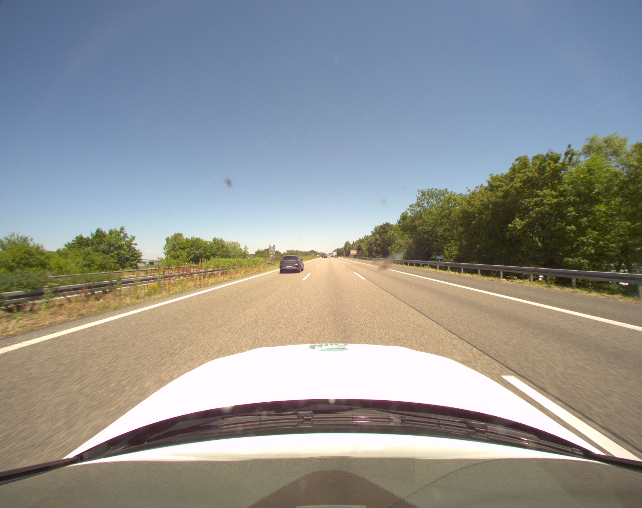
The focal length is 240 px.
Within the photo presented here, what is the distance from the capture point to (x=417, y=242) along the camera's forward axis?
112ft

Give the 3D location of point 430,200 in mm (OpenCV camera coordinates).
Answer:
(14017, -6815, 32152)

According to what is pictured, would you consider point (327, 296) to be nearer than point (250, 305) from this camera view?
No

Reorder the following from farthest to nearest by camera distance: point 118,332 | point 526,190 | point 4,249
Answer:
point 4,249, point 526,190, point 118,332

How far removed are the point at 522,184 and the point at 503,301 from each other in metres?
13.1

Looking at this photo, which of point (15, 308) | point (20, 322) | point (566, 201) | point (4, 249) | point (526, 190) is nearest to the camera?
point (20, 322)

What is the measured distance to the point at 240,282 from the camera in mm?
14209

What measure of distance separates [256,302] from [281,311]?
169 cm

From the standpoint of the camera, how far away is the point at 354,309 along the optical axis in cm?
653

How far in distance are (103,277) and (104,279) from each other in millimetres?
86

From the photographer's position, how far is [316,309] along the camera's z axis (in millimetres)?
6665

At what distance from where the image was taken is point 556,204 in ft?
46.6

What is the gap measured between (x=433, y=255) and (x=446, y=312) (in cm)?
2699

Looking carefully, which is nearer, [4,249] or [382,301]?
[382,301]

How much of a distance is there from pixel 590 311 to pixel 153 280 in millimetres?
14102

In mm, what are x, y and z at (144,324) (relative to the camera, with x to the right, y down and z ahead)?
(-4147, 1630, 5502)

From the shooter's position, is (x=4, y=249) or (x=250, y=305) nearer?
(x=250, y=305)

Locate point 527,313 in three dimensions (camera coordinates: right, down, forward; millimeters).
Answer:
(4955, 1464, 5892)

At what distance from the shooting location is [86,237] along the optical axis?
1390 inches

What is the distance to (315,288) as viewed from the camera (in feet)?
36.0

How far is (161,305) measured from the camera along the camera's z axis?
7754 mm

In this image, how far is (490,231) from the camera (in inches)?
721

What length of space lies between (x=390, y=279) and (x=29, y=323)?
13.9 metres
